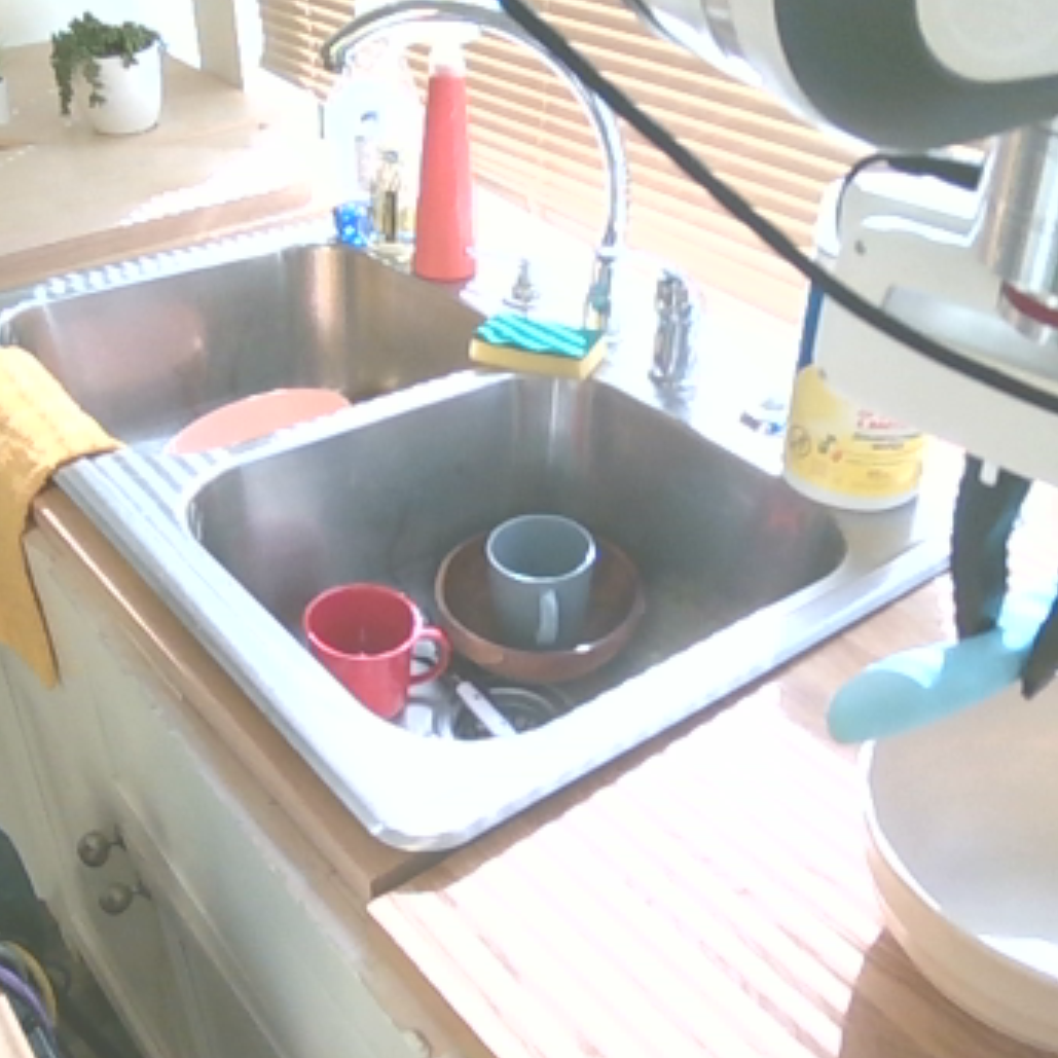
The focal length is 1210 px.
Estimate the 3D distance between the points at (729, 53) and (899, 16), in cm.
6.4
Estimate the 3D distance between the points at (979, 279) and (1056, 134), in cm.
7.2
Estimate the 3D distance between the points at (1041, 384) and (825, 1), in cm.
18.0
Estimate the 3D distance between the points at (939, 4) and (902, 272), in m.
0.169
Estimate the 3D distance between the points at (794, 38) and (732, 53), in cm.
4.2
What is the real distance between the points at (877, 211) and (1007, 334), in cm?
6.2
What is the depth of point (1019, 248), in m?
0.355
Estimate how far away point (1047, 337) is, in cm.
39.1
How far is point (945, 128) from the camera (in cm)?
28.6
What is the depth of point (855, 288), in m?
0.438
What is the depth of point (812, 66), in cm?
27.8
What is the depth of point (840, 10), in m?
0.266
